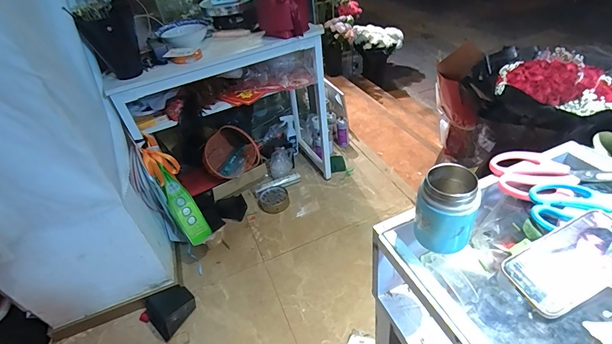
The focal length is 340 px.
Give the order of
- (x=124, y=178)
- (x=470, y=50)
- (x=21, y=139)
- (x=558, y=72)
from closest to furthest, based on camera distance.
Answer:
1. (x=21, y=139)
2. (x=558, y=72)
3. (x=124, y=178)
4. (x=470, y=50)

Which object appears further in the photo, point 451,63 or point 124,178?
point 451,63

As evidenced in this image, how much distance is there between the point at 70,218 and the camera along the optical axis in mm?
981

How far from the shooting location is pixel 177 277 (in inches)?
53.79

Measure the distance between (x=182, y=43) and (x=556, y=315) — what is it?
1.29 meters

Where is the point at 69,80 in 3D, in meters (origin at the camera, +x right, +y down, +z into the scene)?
(-0.651, -0.253, 0.926)

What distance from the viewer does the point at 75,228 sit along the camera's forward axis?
3.299 feet

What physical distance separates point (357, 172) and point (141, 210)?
1.01 m

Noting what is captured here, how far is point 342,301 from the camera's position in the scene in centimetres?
120.8

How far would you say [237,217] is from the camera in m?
1.61

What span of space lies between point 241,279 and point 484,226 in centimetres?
99.1

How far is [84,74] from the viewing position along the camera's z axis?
1007 millimetres

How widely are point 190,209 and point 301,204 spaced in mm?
536

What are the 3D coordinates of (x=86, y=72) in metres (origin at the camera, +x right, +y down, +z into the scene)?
(-0.665, -0.300, 1.018)

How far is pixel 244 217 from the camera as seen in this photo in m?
1.55

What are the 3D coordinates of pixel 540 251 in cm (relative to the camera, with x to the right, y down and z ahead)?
(28.2, 9.6, 40.4)

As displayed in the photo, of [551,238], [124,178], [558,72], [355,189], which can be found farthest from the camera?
[355,189]

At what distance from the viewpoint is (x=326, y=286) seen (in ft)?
4.13

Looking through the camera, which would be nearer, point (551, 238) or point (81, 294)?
point (551, 238)

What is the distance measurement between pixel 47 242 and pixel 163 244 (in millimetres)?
396

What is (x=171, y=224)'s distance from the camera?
1352mm

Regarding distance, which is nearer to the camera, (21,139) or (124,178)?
(21,139)

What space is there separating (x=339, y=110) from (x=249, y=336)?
54.41 inches
